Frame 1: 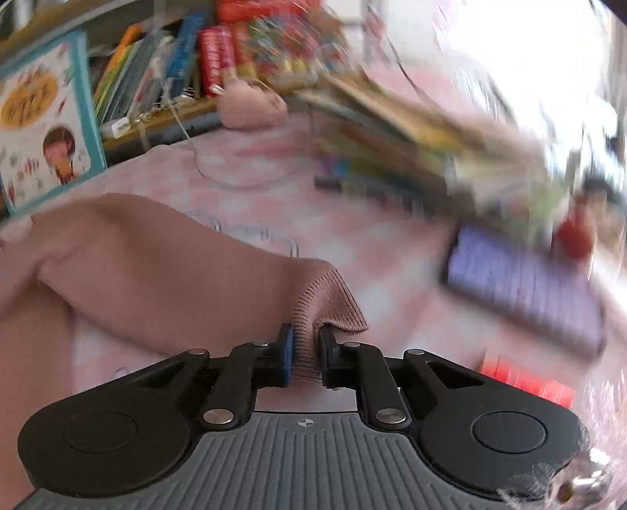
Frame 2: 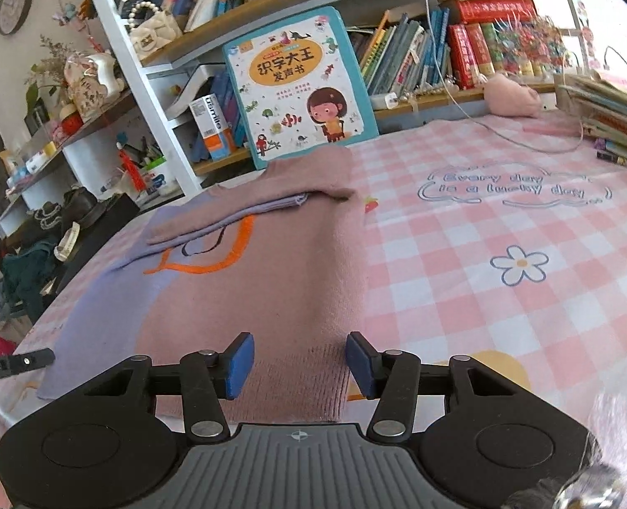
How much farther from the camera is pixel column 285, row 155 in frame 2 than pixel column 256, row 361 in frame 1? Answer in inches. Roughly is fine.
19 inches

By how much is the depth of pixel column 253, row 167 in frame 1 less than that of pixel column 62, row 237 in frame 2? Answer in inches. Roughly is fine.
12 inches

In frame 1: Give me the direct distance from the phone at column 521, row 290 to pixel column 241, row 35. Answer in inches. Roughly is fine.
25 inches

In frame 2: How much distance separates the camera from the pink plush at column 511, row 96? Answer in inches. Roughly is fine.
16 inches

